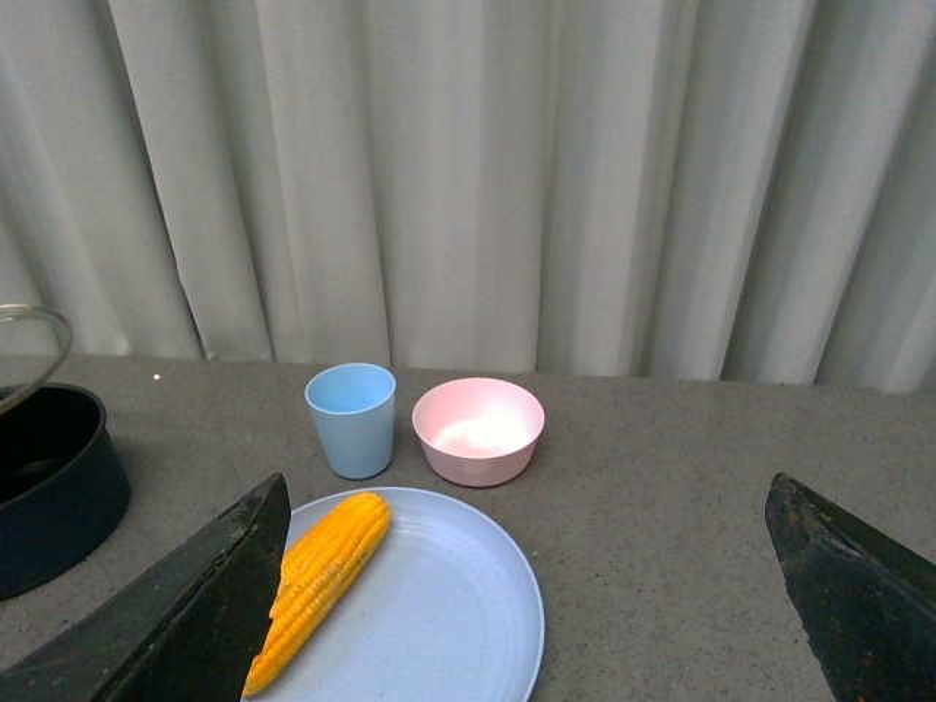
The corn seen at (326, 559) lies to the gripper's left.
The approach depth from the fingertips to the corn seen at (326, 559) is about 8 inches.
Aligning the fingers with the corn seen at (326, 559), as seen in the wrist camera, takes a vertical move of 10 inches down.
